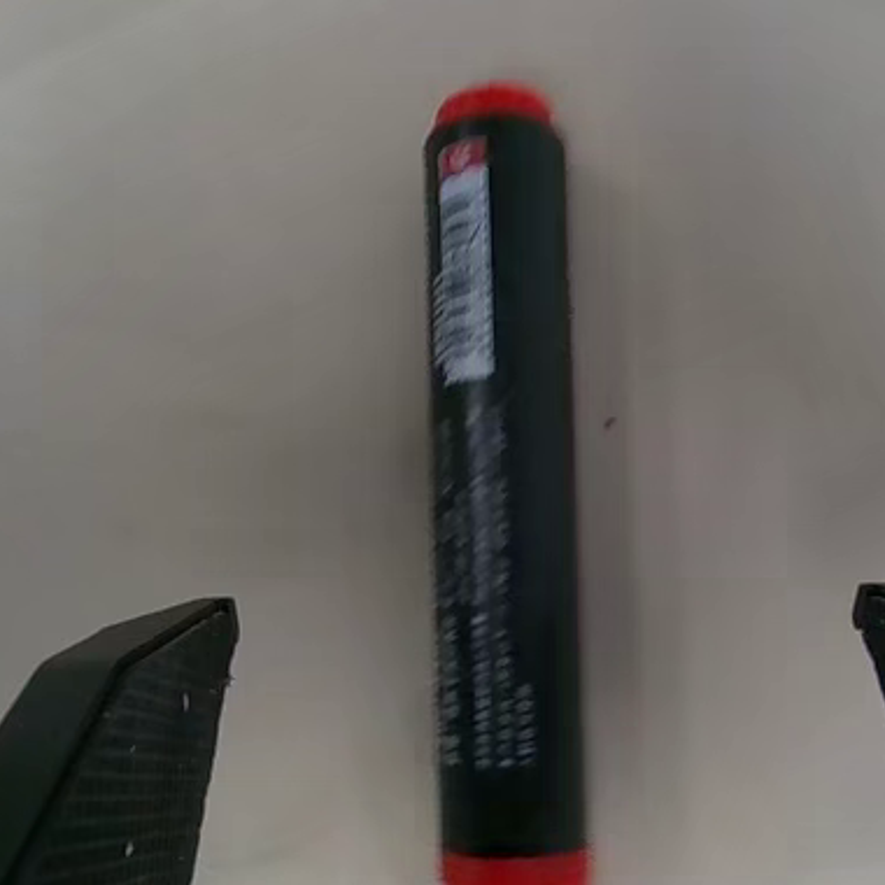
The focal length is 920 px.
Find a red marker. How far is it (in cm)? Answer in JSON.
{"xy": [499, 585], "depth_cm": 11.7}
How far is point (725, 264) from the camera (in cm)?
12.7
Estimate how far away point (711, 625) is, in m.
0.121
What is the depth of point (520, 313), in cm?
12.0
